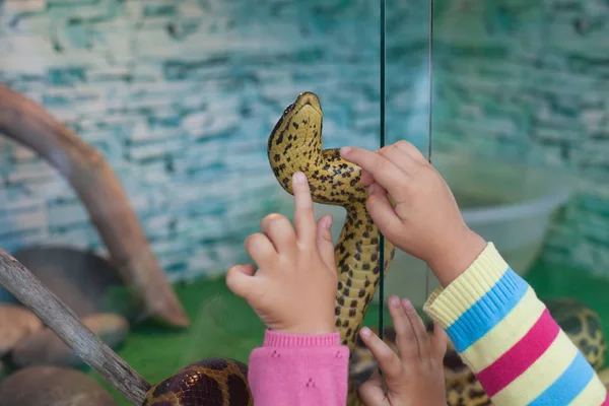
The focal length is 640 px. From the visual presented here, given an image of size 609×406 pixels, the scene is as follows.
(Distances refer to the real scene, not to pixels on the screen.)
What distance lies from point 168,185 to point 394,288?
548mm

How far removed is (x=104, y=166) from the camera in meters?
1.14

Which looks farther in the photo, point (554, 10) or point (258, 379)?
point (554, 10)

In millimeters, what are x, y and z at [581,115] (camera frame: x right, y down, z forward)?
(526, -167, 1215)

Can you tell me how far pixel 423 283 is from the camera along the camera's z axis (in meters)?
0.67

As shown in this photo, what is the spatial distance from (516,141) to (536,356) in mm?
788

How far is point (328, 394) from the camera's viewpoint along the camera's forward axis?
0.46 meters

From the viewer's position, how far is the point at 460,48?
1.09m

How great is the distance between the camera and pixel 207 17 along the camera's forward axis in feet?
3.47

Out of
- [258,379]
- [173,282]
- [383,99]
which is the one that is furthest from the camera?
[173,282]

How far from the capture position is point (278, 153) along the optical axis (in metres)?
0.52

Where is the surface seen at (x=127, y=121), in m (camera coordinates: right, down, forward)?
(-0.32, -0.15, 1.14)

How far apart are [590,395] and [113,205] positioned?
87 cm

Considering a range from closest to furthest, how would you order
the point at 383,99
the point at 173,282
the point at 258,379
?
1. the point at 258,379
2. the point at 383,99
3. the point at 173,282

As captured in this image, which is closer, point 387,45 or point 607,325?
point 387,45

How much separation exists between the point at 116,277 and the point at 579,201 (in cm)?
85

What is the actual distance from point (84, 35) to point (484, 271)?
0.88 meters

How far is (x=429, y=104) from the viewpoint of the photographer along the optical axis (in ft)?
2.08

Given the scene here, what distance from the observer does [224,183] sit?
1.02 m

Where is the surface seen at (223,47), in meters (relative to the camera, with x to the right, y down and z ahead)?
(-0.13, -0.26, 1.07)

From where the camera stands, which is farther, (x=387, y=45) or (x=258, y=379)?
(x=387, y=45)

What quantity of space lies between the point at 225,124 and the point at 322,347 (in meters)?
0.64

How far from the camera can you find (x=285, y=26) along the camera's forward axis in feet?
3.37
